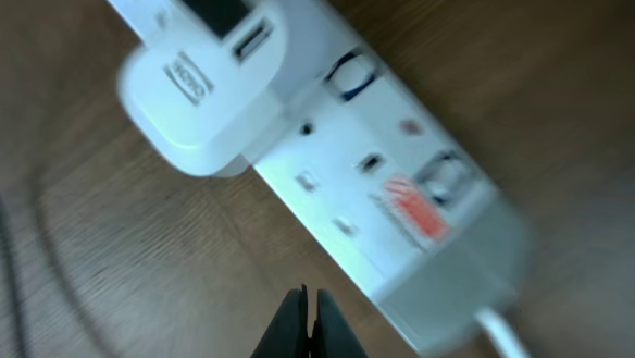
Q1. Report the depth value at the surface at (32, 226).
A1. 171 mm

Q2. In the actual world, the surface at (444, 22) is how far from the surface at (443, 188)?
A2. 77 mm

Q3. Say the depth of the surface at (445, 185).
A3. 135 mm

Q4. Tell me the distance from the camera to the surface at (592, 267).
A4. 153 mm

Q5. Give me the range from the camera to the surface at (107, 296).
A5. 169 mm

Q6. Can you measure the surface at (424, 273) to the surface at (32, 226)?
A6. 187 mm

